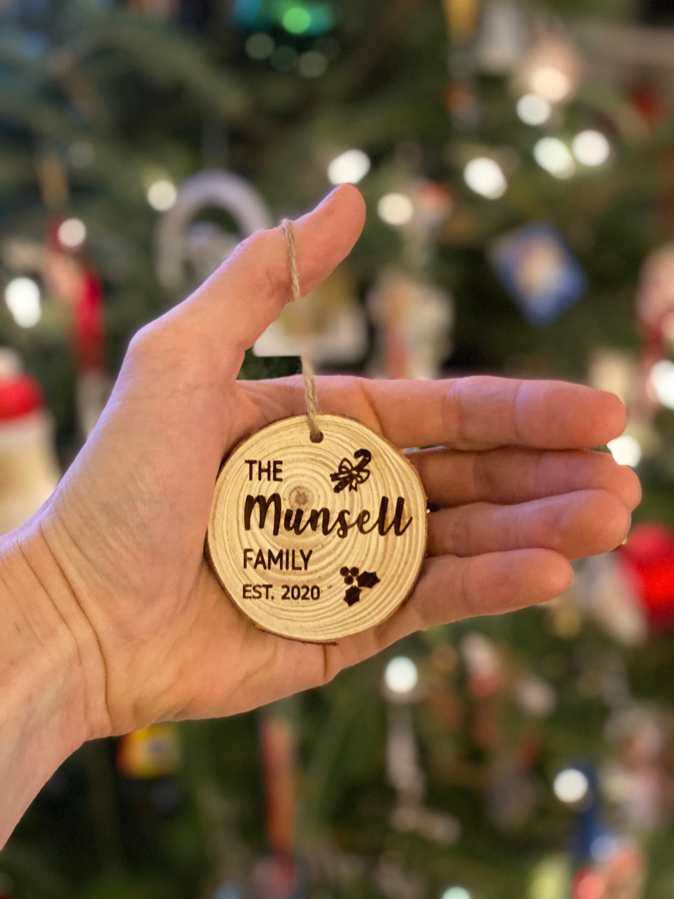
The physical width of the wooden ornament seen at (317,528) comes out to 0.065m.
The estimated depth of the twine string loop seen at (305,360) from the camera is 0.322m.
